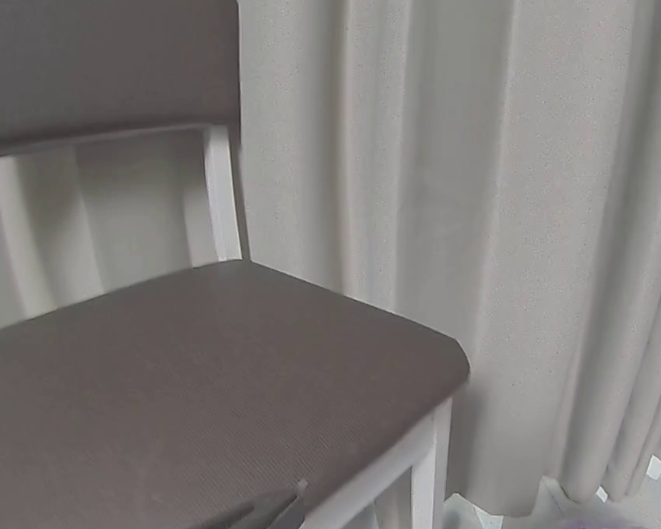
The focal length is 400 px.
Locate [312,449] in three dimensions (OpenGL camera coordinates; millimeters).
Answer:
(-14, -102, -219)

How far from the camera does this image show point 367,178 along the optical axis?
0.418 m

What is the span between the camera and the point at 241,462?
0.214 meters

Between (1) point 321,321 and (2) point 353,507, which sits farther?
(1) point 321,321

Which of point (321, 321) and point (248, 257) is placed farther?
point (248, 257)

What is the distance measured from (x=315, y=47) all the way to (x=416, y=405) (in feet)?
1.247

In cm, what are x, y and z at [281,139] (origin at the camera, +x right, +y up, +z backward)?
(-5.9, 14.0, -47.0)

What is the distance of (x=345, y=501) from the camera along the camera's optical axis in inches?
9.92

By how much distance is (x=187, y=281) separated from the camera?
48.0 cm

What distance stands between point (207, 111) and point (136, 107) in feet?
0.279

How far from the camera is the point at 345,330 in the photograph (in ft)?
1.148

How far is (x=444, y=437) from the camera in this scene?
339 mm

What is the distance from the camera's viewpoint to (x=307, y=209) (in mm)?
488

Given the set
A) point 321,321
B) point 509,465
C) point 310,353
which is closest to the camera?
point 310,353

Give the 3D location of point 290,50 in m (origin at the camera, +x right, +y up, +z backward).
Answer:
(-0.054, 0.231, -0.432)

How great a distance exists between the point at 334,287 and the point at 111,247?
0.290 metres

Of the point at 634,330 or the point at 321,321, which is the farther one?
the point at 634,330

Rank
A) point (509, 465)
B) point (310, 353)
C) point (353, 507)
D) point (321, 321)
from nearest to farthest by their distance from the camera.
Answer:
point (353, 507) < point (310, 353) < point (321, 321) < point (509, 465)

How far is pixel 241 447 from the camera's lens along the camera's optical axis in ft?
0.740

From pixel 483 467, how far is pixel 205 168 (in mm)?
598

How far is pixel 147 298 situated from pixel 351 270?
23.6cm

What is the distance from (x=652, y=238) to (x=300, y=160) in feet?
1.433

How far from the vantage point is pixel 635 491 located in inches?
20.38
